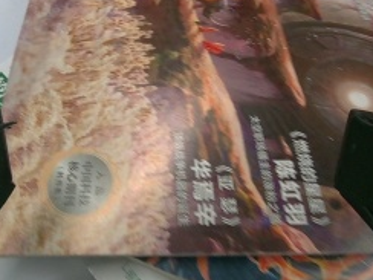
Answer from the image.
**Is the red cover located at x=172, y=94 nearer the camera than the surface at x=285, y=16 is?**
Yes.

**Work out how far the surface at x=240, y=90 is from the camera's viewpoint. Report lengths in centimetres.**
It's about 15.4 centimetres away.

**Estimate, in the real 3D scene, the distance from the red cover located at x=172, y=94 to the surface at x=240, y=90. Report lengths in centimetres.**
Estimated: 3.2 centimetres.

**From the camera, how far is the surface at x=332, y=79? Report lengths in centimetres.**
The depth is 16.4 centimetres.

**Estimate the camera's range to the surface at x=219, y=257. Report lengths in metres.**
The camera is 0.125 metres from the surface at x=219, y=257.

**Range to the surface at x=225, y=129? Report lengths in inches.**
About 5.6 inches from the camera.

